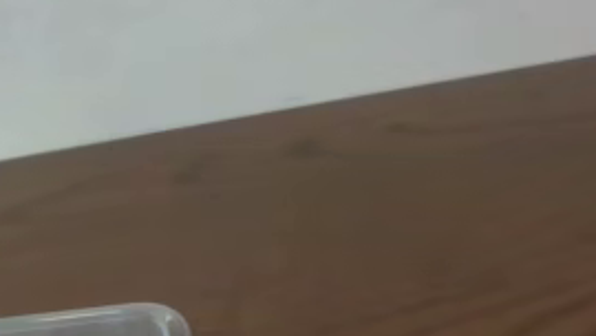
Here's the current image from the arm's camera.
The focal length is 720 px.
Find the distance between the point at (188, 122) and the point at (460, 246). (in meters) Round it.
0.28 m.
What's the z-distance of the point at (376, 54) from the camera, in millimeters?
626 mm.
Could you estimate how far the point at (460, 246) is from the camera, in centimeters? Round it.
42 cm.
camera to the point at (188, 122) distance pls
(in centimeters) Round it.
62 cm.
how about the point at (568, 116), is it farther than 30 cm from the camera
Yes.
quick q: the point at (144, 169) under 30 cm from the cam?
No.
